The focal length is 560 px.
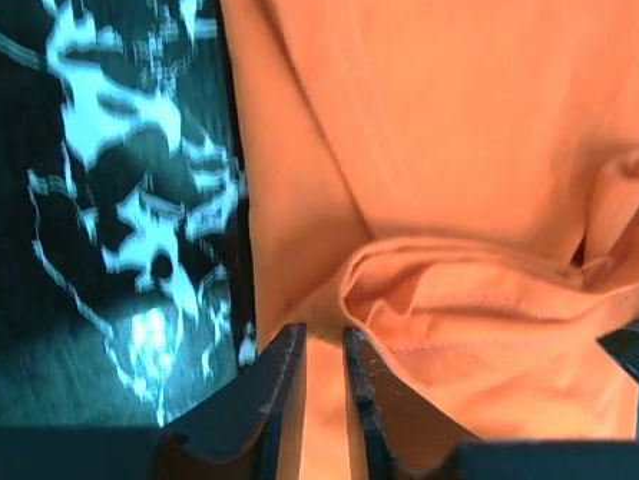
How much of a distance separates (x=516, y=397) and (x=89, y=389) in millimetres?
169

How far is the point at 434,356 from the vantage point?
0.644 ft

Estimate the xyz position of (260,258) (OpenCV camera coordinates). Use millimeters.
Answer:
(-17, 5, 161)

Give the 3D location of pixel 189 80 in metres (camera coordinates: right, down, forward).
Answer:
(-0.032, -0.040, 0.142)

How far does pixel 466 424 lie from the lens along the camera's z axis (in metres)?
0.22

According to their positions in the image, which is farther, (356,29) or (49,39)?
(356,29)

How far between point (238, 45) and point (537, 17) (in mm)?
96

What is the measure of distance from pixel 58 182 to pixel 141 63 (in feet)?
0.11

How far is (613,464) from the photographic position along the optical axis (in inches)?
1.28

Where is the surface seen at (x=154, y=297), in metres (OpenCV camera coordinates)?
(-0.045, 0.016, 0.154)

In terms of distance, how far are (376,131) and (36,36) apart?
0.09 meters

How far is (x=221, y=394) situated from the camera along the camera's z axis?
0.311 feet

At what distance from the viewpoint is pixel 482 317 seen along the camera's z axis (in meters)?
0.20

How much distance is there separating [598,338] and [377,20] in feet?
0.51

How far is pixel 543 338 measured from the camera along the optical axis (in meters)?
0.22

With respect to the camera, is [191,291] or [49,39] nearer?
[49,39]

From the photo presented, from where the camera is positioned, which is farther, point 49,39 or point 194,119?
point 194,119

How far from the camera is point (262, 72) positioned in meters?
0.14

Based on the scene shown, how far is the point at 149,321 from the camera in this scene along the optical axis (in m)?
0.16

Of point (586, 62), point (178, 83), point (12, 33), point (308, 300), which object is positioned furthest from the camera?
point (586, 62)

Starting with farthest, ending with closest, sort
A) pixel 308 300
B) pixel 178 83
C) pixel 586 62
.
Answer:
pixel 586 62, pixel 308 300, pixel 178 83

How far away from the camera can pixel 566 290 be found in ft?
0.67

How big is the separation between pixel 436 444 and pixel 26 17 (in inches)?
4.61
